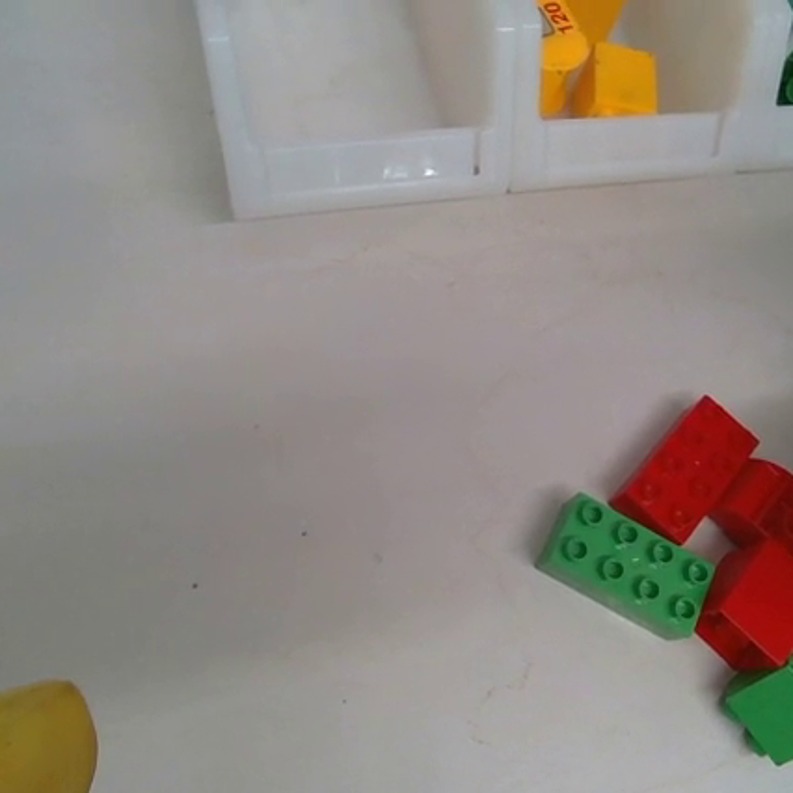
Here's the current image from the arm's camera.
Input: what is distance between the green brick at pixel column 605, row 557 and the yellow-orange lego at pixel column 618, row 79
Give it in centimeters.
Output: roughly 23.1 centimeters
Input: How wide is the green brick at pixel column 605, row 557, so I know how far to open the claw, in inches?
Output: roughly 1.3 inches
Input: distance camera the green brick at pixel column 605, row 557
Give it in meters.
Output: roughly 0.285 meters
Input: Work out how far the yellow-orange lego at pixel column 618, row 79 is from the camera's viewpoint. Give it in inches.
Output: roughly 13.8 inches
